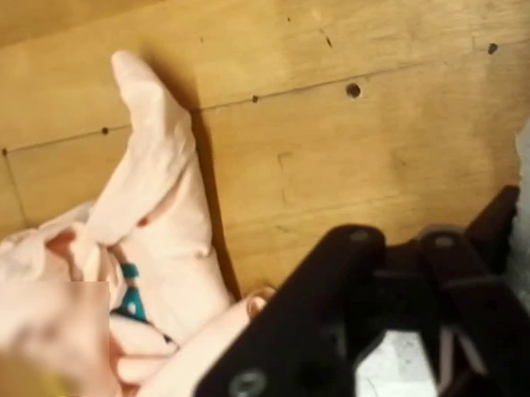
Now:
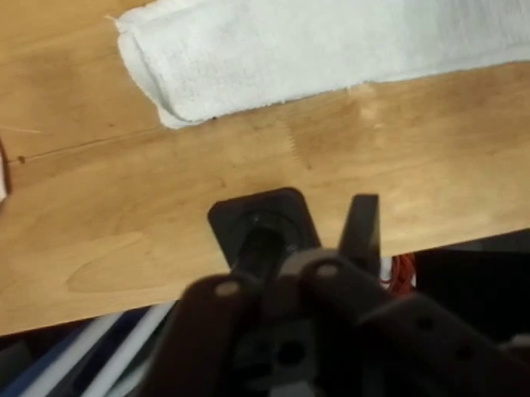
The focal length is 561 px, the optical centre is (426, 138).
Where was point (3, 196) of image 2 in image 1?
out of view
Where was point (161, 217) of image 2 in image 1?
out of view
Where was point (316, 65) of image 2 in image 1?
out of view
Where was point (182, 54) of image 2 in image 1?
out of view
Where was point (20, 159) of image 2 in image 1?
out of view
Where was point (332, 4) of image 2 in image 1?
out of view
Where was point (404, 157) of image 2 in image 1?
out of view
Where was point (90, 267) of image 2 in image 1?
out of view
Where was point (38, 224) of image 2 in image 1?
out of view
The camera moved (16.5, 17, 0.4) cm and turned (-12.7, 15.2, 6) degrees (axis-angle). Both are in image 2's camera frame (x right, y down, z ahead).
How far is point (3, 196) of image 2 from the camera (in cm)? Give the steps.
In image 1: out of view, so can't triangulate
Estimated depth ≈ 42.3 cm
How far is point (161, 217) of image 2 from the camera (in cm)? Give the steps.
In image 1: out of view, so can't triangulate
Estimated depth ≈ 43.8 cm
